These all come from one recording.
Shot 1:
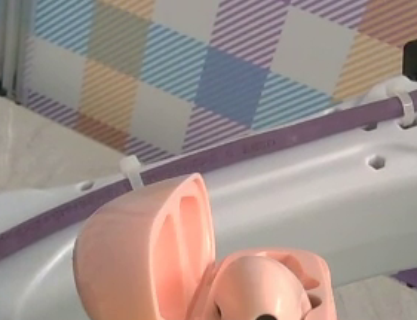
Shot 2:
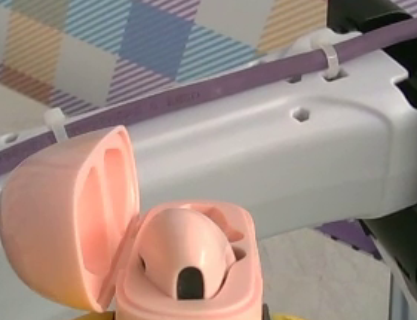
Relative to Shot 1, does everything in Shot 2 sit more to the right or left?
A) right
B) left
B) left
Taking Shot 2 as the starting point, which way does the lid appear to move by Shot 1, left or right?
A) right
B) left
A) right
